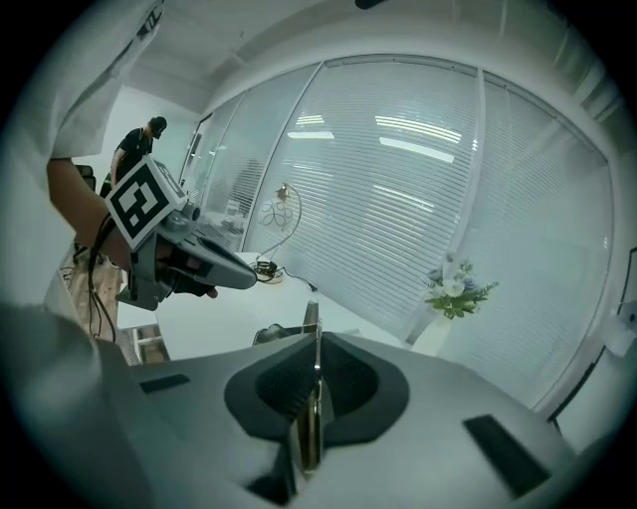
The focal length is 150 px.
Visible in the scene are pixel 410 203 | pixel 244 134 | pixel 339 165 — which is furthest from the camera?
pixel 244 134

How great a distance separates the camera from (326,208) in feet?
2.316

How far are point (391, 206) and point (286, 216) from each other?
0.423 metres

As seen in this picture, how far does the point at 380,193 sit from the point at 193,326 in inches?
30.41

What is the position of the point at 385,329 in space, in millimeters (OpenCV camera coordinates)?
(282, 317, 577)

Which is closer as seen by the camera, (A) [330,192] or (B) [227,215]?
(A) [330,192]

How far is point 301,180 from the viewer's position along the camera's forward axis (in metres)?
0.775

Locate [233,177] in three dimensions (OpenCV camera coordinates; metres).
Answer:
(-0.763, -0.693, 1.134)

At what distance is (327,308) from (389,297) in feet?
0.852

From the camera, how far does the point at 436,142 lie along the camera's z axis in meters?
0.450

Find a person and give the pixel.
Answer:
(135, 148)

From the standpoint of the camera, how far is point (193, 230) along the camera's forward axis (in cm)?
17.0

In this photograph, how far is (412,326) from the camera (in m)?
0.516

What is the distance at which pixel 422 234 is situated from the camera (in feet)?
1.682

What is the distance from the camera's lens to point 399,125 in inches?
20.27

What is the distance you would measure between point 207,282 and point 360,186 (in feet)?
2.173

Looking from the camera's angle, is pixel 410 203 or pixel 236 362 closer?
pixel 236 362

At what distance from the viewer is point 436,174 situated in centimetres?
46.8
